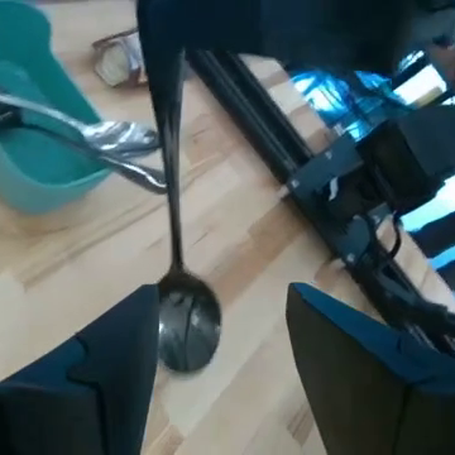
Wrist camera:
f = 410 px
Quick one: is the metal spoon at pixel (111, 137) leftward of the tool tip? True or false?
true
Quick one: is the teal bin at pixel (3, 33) leftward of the tool tip? True or false?
true
Quick one: is the black spoon at pixel (180, 283) leftward of the tool tip? True or false?
true
Along the approach direction, how far must the gripper still advance to reach the teal bin in meters? Digits only.
0.259
The black spoon at pixel (180, 283): still ahead of the fingertips after they advance 0.2 meters in the direction they face? True or false?
false
Looking at the wrist feed, should the fingers be moved up or down to point at the metal spoon at pixel (111, 137)?
up
how far is the metal spoon at pixel (111, 137) in front of gripper along the direction its pointing
(in meters) Digits only.
0.206
